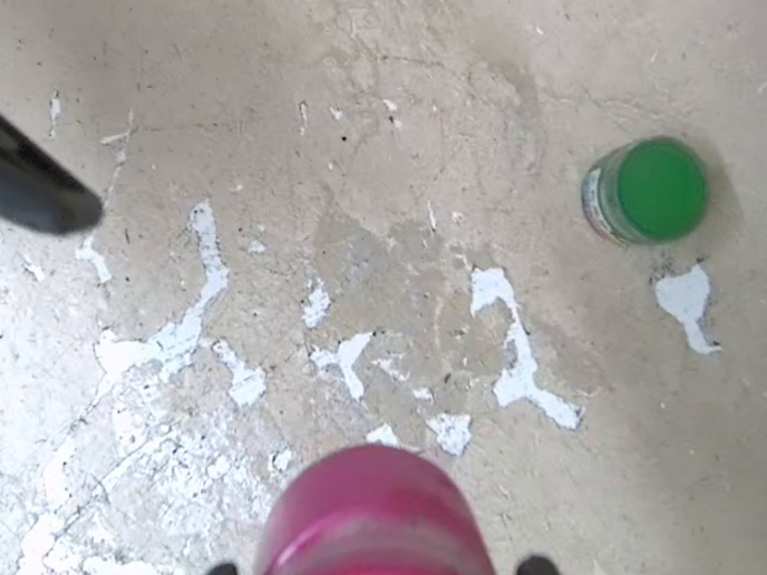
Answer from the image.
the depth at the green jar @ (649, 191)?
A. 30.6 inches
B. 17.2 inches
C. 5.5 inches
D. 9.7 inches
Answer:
D.
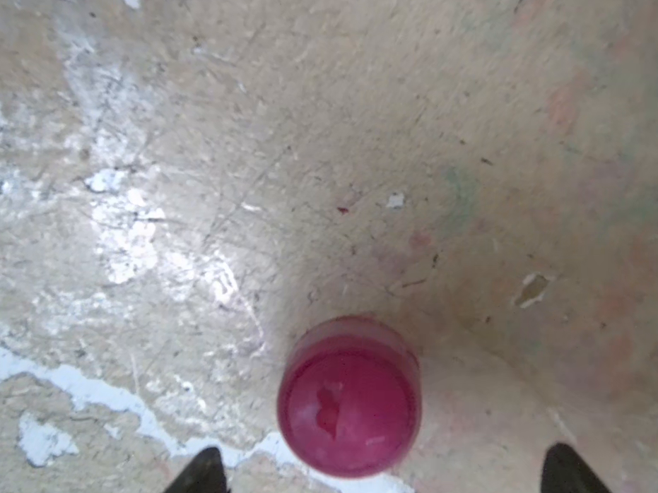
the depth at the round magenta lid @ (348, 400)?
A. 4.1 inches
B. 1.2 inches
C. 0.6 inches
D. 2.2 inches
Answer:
A.
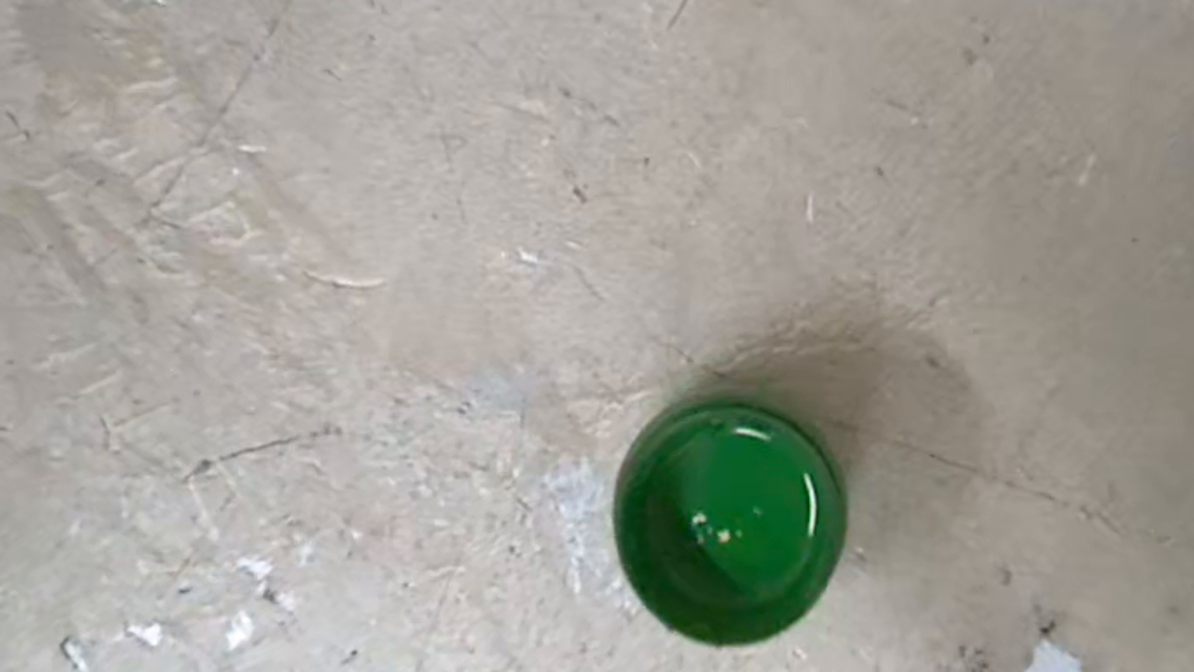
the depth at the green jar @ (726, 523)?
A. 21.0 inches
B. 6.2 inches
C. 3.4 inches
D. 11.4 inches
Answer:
B.
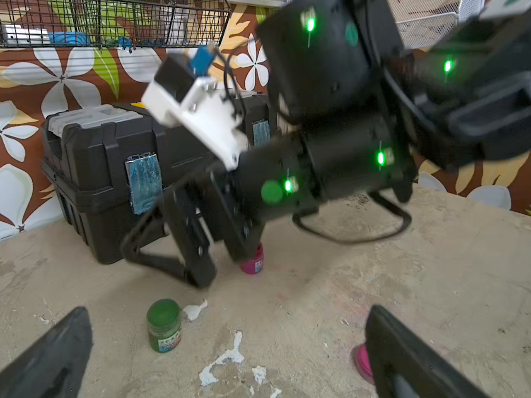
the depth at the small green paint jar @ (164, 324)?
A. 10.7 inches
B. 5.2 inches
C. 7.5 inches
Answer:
A.
